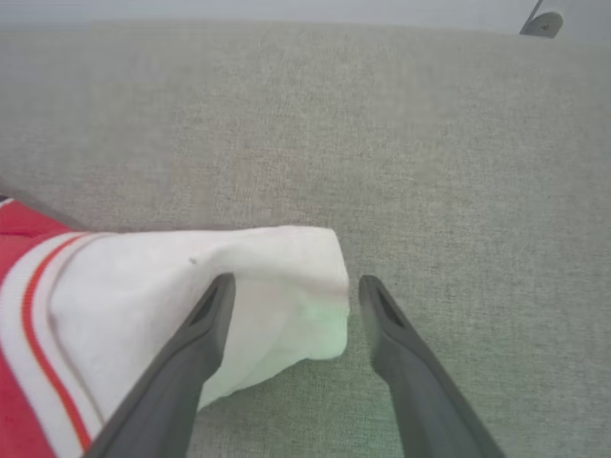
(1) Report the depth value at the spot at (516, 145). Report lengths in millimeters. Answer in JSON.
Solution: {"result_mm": 190}
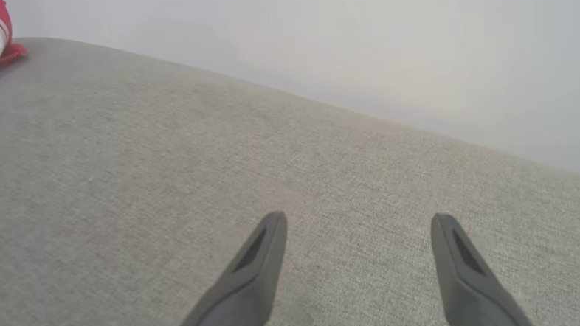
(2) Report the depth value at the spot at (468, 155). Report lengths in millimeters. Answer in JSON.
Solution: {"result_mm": 254}
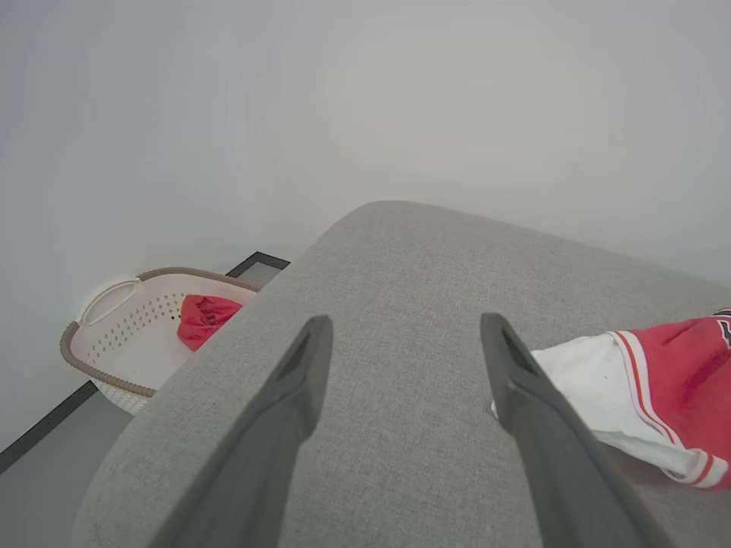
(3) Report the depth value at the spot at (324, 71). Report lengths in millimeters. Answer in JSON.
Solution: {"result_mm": 694}
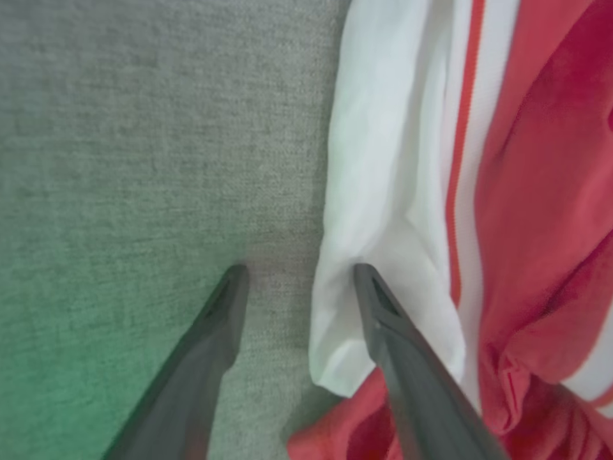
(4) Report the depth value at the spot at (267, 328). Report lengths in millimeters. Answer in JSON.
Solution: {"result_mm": 93}
